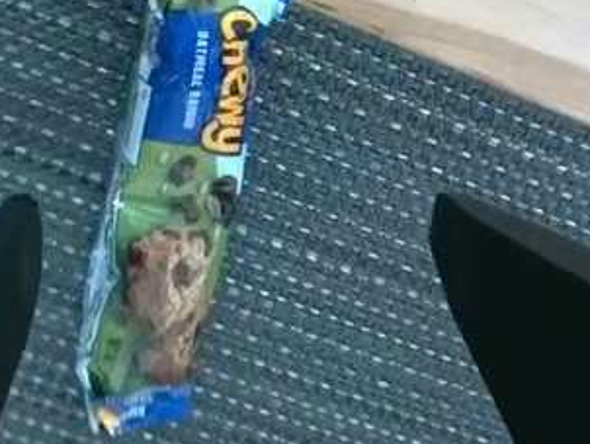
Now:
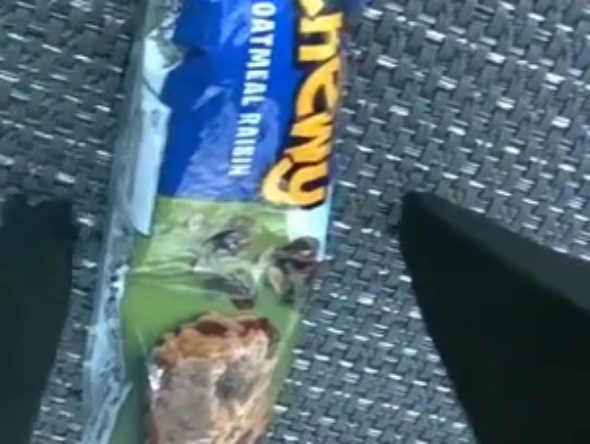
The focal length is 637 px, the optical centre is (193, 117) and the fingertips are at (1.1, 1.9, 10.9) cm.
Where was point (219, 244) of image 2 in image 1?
[177, 176]
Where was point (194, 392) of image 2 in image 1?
[158, 277]
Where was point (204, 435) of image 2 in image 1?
[163, 310]
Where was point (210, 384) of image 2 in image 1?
[167, 272]
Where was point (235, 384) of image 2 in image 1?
[183, 273]
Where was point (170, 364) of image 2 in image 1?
[144, 255]
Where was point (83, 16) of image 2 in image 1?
[104, 44]
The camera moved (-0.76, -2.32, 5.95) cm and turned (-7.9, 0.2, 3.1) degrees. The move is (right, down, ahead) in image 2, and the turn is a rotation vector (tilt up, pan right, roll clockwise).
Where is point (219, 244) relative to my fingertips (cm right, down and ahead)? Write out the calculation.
Same point in image 1: (177, 176)
Lens distortion: small
With the camera's turn undone = (177, 176) rotated by (7.9, -0.2, -3.1) degrees = (176, 89)
Parallax in y = 89 - 244 = -155 px
Pixels from centre = 89 - 117 = -28 px
Depth = (focal length * move down - pixels from centre * move ahead) / parallax = (637 * (-2.32) - (-28) * 5.95) / (-155) = (-1477.84 - (-166.6)) / (-155) = -1311.24 / (-155) = 8.5 cm
Right of the camera = (x - centre x) * depth / focal length = (219 - 193) * 8.5 / 637 = 0.3 cm
Down from the camera = (y - centre y) * depth / focal length = (244 - 117) * 8.5 / 637 = 1.7 cm
Offset = (right, down, depth) - fingertips = (0.3, 1.7, 8.5) - (1.1, 1.9, 10.9) = (-0.8, -0.2, -2.4) cm
Would closing now pinch that exact spot? maybe
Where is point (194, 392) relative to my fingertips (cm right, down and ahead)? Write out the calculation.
Same point in image 1: (158, 277)
Lens distortion: small
With the camera's turn undone = (158, 277) rotated by (7.9, -0.2, -3.1) degrees = (163, 188)
Parallax in y = 188 - 392 = -204 px
Pixels from centre = 188 - 117 = 71 px
Depth = (focal length * move down - pixels from centre * move ahead) / parallax = (637 * (-2.32) - 71 * 5.95) / (-204) = (-1477.84 - 422.45) / (-204) = -1900.29 / (-204) = 9.3 cm
Right of the camera = (x - centre x) * depth / focal length = (194 - 193) * 9.3 / 637 = 0.0 cm
Down from the camera = (y - centre y) * depth / focal length = (392 - 117) * 9.3 / 637 = 4.0 cm
Offset = (right, down, depth) - fingertips = (0.0, 4.0, 9.3) - (1.1, 1.9, 10.9) = (-1.1, 2.1, -1.6) cm
Would closing now pinch that exact spot? maybe
